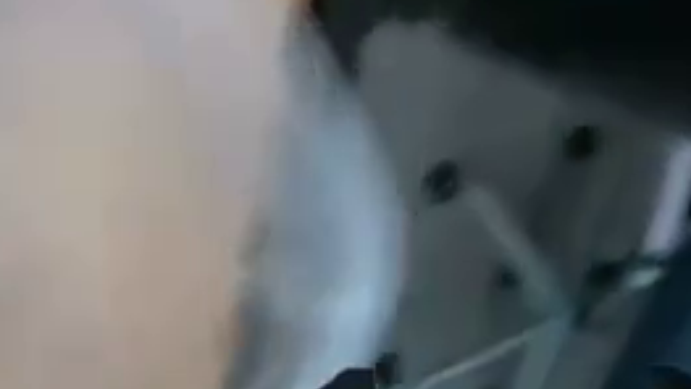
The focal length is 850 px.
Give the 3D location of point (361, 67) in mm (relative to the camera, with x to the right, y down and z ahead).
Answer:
(7, -48, 329)

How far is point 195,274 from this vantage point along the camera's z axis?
31.8cm

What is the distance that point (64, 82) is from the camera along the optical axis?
264 millimetres

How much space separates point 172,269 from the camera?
31.1 cm

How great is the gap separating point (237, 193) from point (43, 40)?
0.294ft

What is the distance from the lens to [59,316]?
29.1 centimetres

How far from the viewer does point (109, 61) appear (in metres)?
0.27

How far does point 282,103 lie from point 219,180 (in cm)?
3.6

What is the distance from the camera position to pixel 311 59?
0.32 meters

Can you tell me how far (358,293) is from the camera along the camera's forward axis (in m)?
0.37

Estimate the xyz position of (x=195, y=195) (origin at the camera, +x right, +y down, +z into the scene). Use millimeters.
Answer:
(-52, 1, 306)

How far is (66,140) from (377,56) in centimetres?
12.2

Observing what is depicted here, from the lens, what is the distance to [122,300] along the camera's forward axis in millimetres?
304

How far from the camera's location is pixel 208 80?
0.29 m

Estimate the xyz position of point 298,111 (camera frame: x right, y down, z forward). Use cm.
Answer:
(-1.7, -3.0, 32.0)
